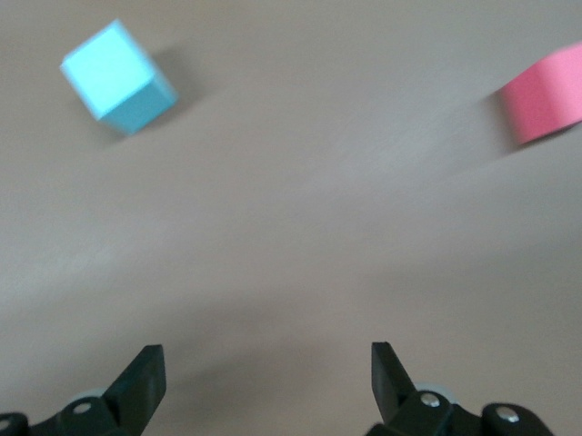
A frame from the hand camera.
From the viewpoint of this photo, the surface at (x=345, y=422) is 33.9cm away.
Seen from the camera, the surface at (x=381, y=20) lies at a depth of 35.0cm.
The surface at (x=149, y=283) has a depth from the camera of 35.1cm.
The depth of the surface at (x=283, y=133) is 35.0cm.
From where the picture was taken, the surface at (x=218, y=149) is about 35.2cm away.
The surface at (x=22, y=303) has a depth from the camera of 35.6cm.
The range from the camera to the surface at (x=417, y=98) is 34.6cm.
